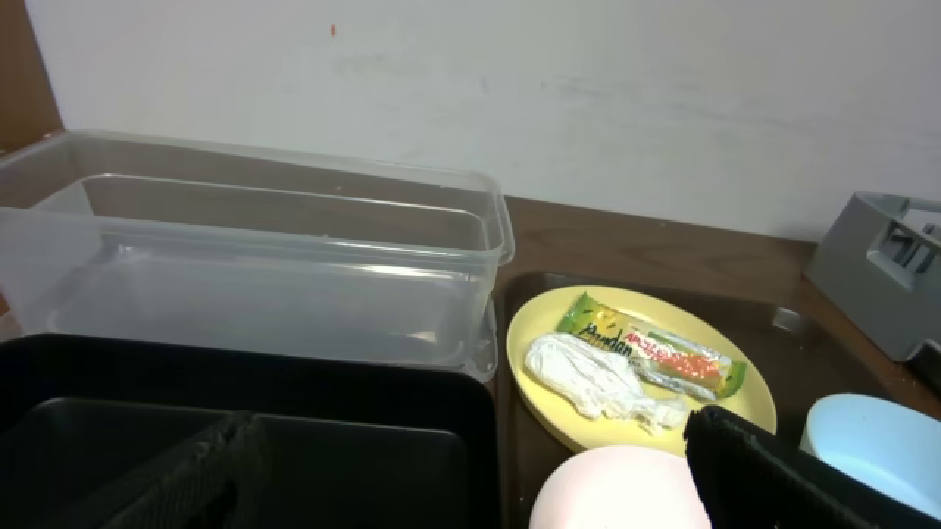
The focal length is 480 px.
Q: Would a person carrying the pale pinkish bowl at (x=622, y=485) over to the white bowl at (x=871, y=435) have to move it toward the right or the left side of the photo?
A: Right
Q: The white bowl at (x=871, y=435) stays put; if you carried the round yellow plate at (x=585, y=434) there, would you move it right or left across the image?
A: Right
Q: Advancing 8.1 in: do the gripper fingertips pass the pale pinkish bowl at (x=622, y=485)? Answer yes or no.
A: Yes
